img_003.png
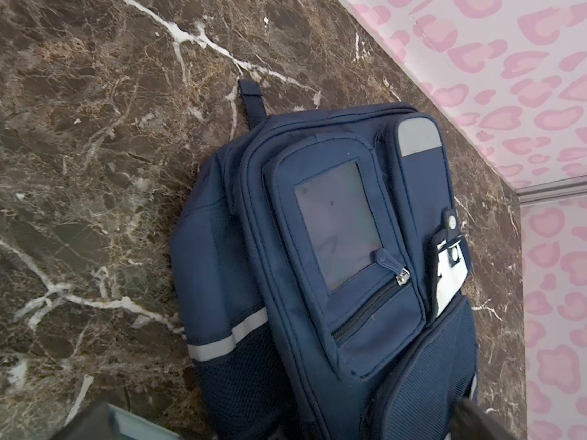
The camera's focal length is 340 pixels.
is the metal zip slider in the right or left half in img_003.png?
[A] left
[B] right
[B]

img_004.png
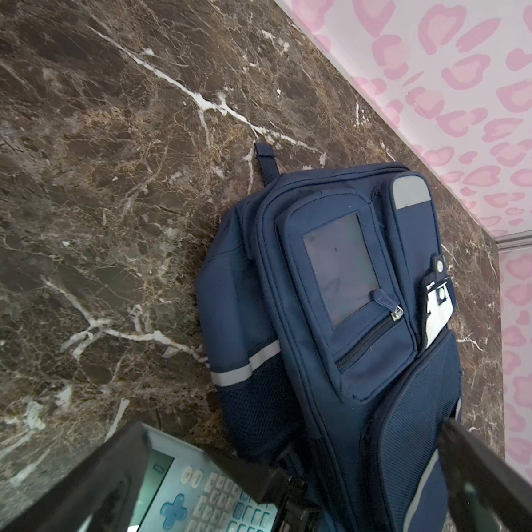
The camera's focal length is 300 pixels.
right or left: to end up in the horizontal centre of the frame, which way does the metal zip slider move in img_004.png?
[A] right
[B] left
[B]

